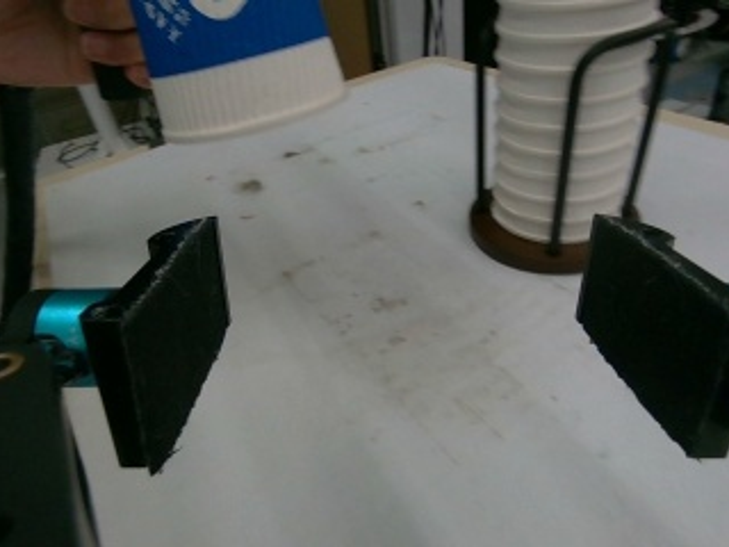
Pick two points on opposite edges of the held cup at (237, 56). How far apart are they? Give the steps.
Real size: about 6.6 cm
Opposite edges: (151, 74), (329, 38)
Size in pixels = sqrt((329 - 151)^2 + (74 - 38)^2) = 182 px
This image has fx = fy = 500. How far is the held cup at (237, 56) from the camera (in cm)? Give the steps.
Depth = focal length * real size / size in pixels = 500 * 6.6 / 182 = 18.1 cm
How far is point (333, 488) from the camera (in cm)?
20.3
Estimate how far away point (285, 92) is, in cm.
17.5
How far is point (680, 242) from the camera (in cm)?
30.1
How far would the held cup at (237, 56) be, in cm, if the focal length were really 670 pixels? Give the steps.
Depth = focal length * real size / size in pixels = 670 * 6.6 / 182 = 24.3 cm
